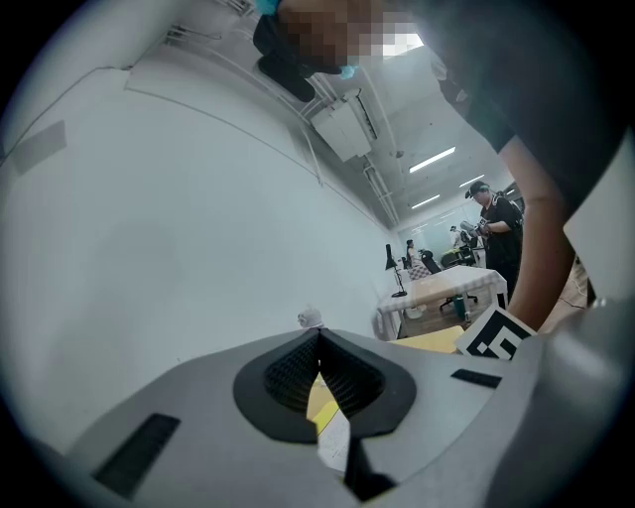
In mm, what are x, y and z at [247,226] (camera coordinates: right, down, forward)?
(-308, -120, 609)

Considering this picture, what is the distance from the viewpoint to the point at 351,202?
7.763ft

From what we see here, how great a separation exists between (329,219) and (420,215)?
6303 mm

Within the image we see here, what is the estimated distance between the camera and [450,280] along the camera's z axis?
113.2 centimetres

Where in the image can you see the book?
(328, 422)

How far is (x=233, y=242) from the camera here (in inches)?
20.85

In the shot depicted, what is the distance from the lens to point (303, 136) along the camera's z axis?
174.0cm

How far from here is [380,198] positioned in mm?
3786

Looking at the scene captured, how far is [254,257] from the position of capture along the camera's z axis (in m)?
0.584

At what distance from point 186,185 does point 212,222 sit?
0.187 metres

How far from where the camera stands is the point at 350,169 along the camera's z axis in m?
3.121

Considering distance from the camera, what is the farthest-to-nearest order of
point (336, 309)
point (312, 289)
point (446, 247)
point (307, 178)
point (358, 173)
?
point (446, 247), point (358, 173), point (307, 178), point (336, 309), point (312, 289)

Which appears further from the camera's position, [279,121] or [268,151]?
[279,121]

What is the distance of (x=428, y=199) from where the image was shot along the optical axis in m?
5.227

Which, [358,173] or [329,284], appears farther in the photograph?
[358,173]

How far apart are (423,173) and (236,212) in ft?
18.810

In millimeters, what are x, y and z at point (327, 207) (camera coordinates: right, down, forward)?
(91, -455, 1424)

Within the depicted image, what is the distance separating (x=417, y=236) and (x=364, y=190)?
354.3 centimetres
